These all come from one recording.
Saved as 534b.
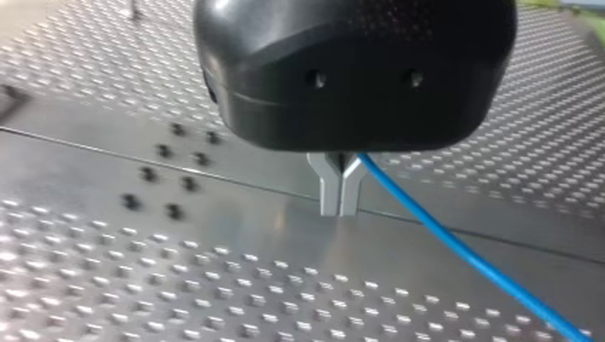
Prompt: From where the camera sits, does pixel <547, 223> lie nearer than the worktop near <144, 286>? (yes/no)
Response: No.

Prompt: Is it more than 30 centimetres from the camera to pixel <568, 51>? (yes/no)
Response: Yes.

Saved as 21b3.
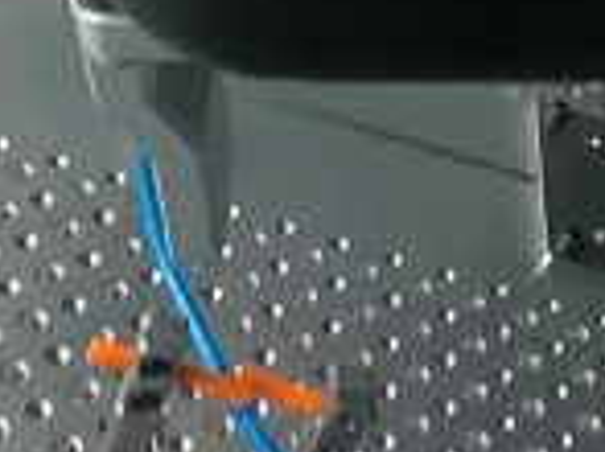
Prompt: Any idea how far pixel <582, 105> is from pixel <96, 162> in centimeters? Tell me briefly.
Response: The 3D distance between pixel <582, 105> and pixel <96, 162> comes to 22.9 centimetres.

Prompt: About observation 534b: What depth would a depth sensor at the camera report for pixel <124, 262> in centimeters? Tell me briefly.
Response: The camera sees pixel <124, 262> at a depth of 26.6 centimetres.

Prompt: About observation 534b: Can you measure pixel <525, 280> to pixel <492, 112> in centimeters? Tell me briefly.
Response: Taking depth into account, pixel <525, 280> and pixel <492, 112> are 23.8 centimetres apart.

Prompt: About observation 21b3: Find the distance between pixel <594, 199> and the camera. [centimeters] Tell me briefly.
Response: Looking through the camera, pixel <594, 199> is about 49.2 centimetres away.

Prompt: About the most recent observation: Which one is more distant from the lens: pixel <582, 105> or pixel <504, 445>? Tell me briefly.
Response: Between pixel <582, 105> and pixel <504, 445>, the more distant from the lens is pixel <582, 105>.

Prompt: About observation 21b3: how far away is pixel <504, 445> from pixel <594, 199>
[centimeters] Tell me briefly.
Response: Pixel <504, 445> lies at a distance from pixel <594, 199> of about 13.9 centimetres.

